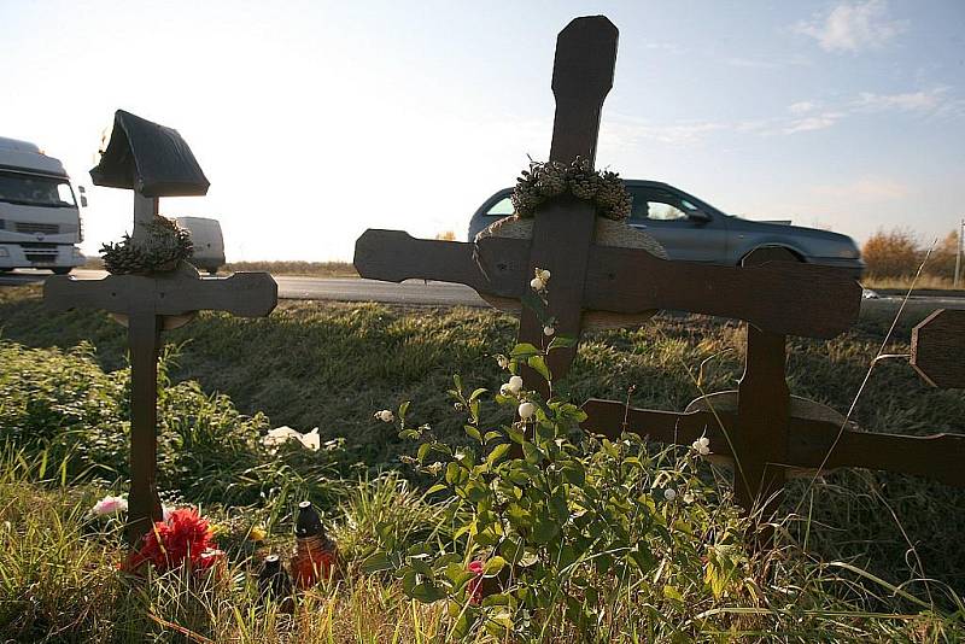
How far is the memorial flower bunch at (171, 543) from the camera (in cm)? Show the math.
Endpoints: (133, 554), (221, 554)
Real size ≈ 35.9 cm
Apparent size = 221 − 133 = 88 px
Focal length ≈ 650 px
Distance from the camera = focal length × real size ÷ apparent size = 650 × 35.9 ÷ 88 = 265.2 cm
